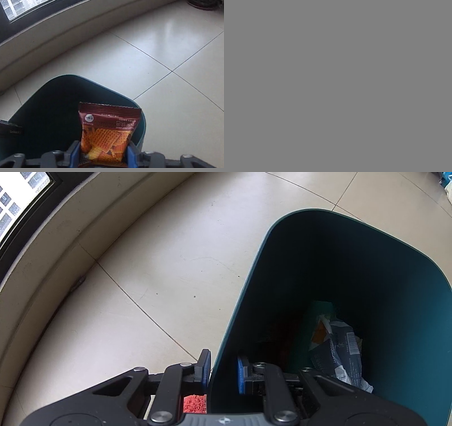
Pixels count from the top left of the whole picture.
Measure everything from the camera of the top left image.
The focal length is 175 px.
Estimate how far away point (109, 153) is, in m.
0.128
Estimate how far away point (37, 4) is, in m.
0.770
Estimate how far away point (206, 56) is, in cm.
72.2
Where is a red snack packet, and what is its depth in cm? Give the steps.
Position in the image: (108, 132)
Endpoints: (105, 163), (110, 105)
Span in pixels = √((110 - 105)² + (163 - 105)²) = 58 px
Physical span ≈ 4.6 cm
Distance from the camera = focal length × physical span / span in pixels = 175 × 4.6 / 58 = 13.9 cm
